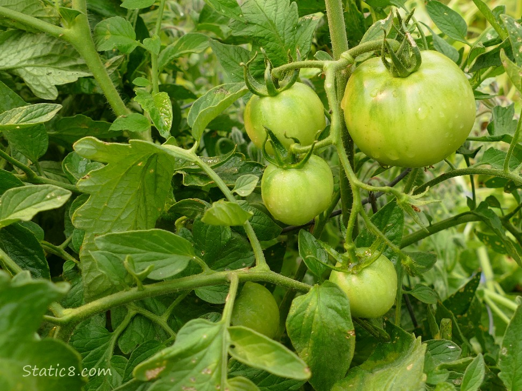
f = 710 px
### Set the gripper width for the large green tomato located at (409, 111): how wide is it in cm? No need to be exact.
The large green tomato located at (409, 111): about 6 cm.

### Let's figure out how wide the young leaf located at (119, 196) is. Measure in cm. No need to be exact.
Something like 5 cm.

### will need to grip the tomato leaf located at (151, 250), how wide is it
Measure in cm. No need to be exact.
My estimate is 2 cm.

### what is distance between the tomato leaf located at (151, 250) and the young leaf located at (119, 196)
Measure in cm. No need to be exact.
Around 5 cm, point to point.

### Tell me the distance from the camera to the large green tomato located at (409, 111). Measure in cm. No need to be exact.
Roughly 34 cm.

